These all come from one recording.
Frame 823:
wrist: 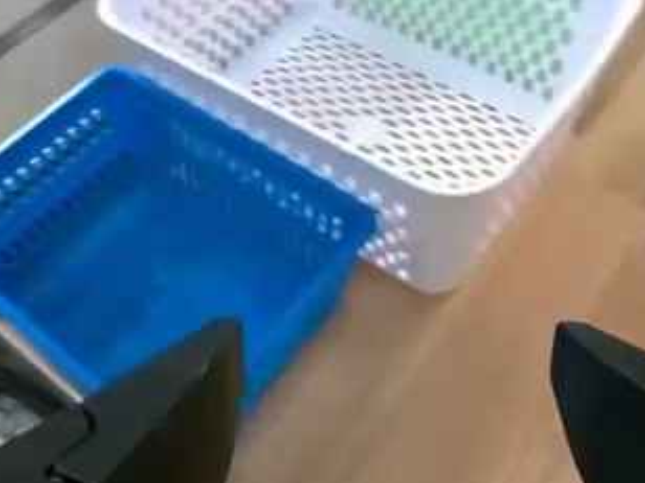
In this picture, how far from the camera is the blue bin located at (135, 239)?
321 mm
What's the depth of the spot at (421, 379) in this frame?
276 mm
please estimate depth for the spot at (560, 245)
306 mm
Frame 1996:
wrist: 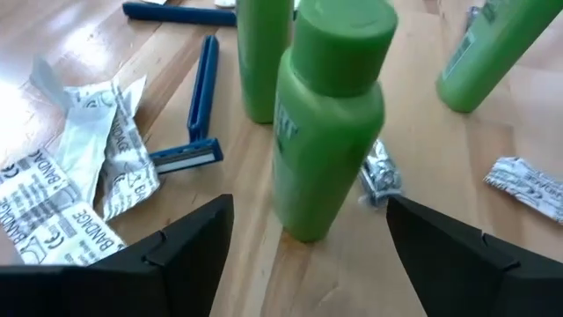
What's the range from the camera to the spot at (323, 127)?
74 mm
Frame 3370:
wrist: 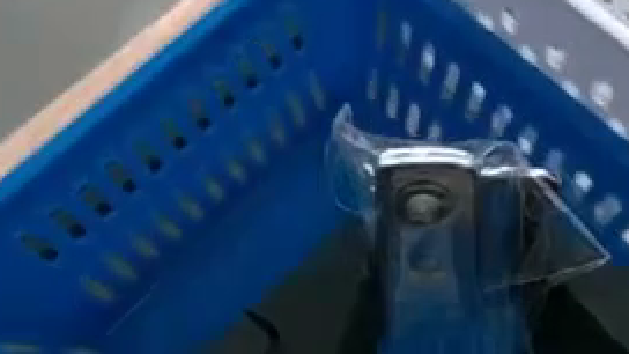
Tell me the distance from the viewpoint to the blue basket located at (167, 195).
174 mm
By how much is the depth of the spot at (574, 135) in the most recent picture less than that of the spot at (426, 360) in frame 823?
144 mm
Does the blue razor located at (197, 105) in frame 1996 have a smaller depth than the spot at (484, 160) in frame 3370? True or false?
false
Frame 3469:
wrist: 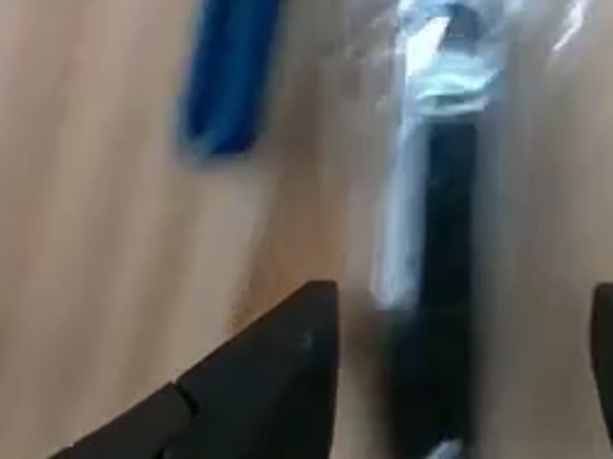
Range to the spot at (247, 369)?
79 mm
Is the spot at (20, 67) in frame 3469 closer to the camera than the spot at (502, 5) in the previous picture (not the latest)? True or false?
true
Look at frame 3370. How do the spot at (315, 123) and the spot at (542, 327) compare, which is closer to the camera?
the spot at (542, 327)
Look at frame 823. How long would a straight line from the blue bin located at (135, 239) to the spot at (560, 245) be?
197 mm
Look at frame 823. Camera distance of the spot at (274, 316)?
293 mm
